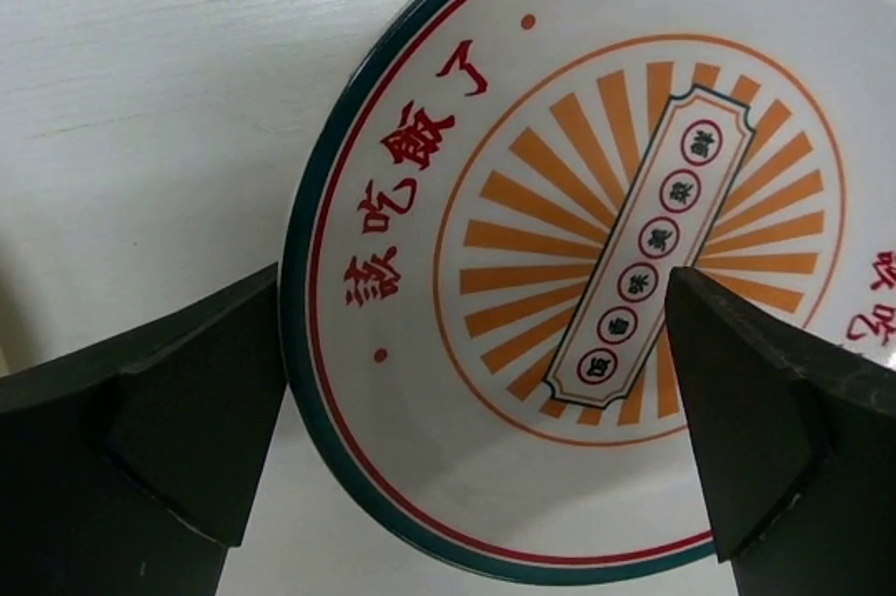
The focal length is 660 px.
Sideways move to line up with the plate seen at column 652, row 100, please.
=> 4.1 cm to the right.
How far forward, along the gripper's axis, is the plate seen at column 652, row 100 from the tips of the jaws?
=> About 4.1 cm.
